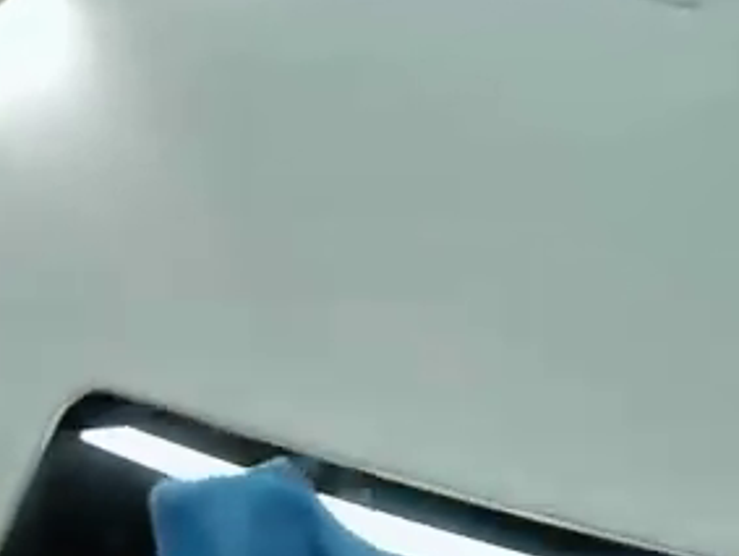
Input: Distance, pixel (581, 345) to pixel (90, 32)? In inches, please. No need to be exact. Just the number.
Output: 17
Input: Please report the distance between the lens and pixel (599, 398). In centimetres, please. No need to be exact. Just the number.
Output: 15
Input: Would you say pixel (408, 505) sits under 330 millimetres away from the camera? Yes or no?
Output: Yes
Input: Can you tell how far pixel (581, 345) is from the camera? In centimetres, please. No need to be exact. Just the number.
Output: 16
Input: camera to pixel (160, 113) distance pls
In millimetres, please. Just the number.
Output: 274
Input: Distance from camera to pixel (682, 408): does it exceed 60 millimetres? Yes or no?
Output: Yes
